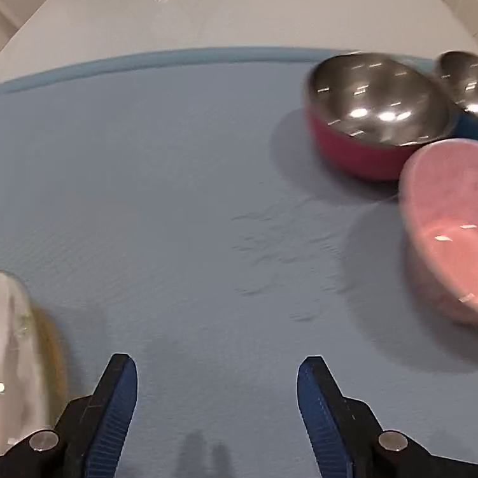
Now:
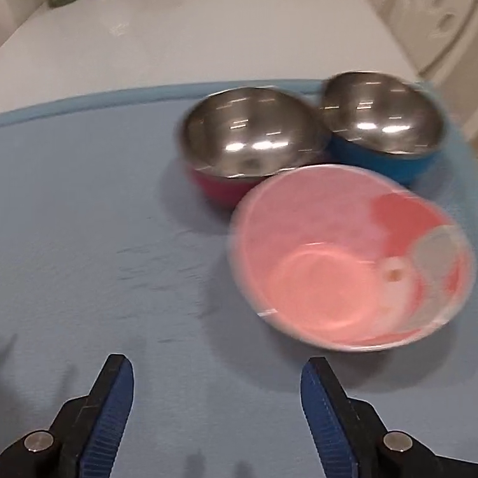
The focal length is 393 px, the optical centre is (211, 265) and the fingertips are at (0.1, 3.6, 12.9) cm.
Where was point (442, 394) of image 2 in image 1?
out of view
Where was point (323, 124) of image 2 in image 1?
[450, 100]
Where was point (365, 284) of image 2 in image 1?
out of view
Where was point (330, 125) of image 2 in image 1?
[455, 101]
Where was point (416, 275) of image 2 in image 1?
out of view
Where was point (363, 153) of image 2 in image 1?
out of view
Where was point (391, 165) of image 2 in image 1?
out of view
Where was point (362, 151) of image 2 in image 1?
out of view
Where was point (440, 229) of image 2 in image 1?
out of view
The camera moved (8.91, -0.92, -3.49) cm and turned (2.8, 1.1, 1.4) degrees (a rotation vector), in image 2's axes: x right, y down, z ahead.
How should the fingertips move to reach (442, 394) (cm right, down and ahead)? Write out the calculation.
Same point in image 1: out of view, so can't triangulate
Depth: about 22.7 cm
Right of the camera: about 15.9 cm
Down from the camera: about 8.9 cm
Offset = (right, down, depth) - fingertips = (15.9, 8.9, 22.7) - (0.1, 3.6, 12.9) = (15.8, 5.3, 9.8) cm
If I closed now, would that point be between the fingertips? no
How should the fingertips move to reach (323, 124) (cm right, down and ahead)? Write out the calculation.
Same point in image 1: (450, 100)
Lens distortion: too large to triangulate
Depth: about 28.9 cm
Right of the camera: about 8.9 cm
Down from the camera: about -11.2 cm
Offset = (right, down, depth) - fingertips = (8.9, -11.2, 28.9) - (0.1, 3.6, 12.9) = (8.8, -14.8, 16.0) cm
If I closed now, would that point be between the fingertips? no
